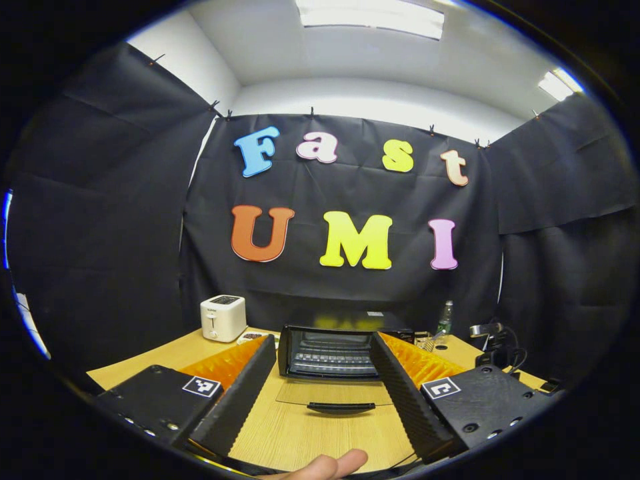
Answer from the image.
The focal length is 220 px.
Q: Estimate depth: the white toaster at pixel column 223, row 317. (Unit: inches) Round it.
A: 23
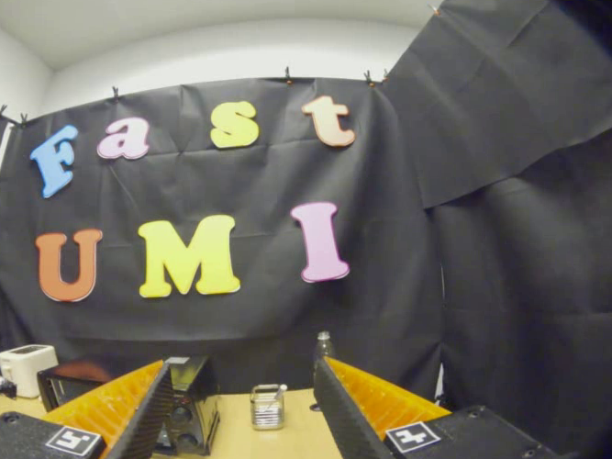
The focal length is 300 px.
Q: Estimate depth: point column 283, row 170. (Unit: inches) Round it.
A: 42
